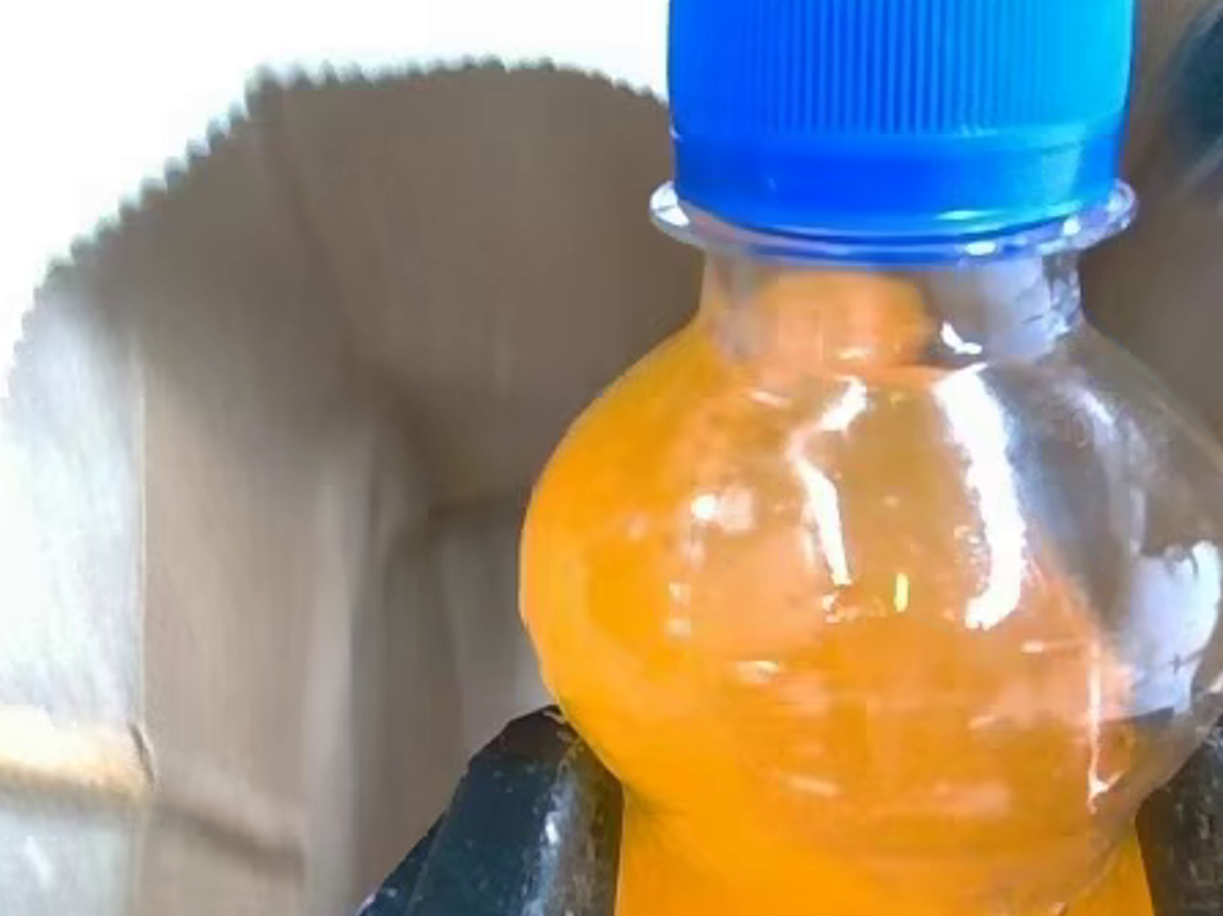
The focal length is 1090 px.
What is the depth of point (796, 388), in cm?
7.1
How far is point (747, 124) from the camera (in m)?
0.060
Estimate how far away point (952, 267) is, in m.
0.064
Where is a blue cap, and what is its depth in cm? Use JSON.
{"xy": [854, 97], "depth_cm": 5.7}
